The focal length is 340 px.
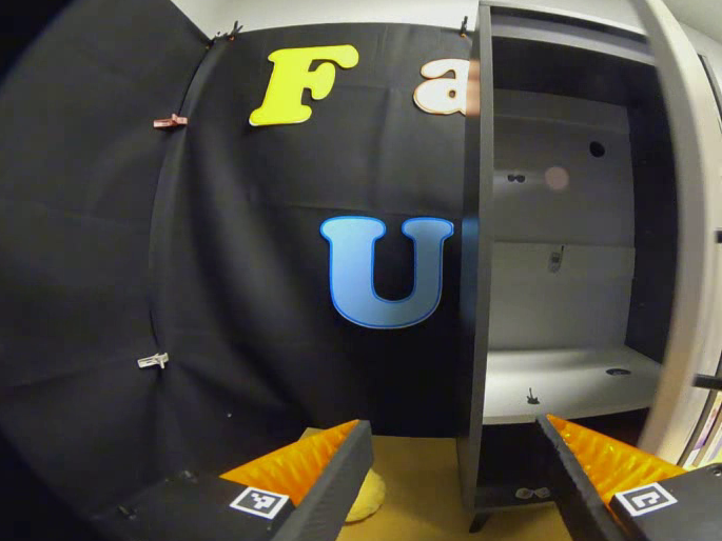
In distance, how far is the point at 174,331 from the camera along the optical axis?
32.23 inches

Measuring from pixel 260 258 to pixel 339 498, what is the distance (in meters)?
0.784

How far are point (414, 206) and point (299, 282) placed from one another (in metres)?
0.347

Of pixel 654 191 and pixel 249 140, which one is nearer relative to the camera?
pixel 654 191

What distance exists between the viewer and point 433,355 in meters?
0.775

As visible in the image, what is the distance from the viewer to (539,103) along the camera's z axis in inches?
21.96

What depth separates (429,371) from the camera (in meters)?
0.779

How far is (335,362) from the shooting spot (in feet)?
2.680

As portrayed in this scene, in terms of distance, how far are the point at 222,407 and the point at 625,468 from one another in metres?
1.001

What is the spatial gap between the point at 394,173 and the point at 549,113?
0.396 m

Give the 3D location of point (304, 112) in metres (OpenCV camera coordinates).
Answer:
(-0.178, -0.474, 0.813)

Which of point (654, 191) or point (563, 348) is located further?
point (563, 348)

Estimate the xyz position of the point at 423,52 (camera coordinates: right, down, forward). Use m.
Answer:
(0.130, -0.712, 0.769)

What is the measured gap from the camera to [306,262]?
2.685 ft

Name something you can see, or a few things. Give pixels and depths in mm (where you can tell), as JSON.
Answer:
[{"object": "white shelf", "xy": [563, 384], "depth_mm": 404}, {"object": "grey cabinet", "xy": [475, 228]}]

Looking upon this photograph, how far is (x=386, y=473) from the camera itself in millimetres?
615

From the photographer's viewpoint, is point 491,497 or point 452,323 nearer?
point 491,497

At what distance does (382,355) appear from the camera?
0.797 m
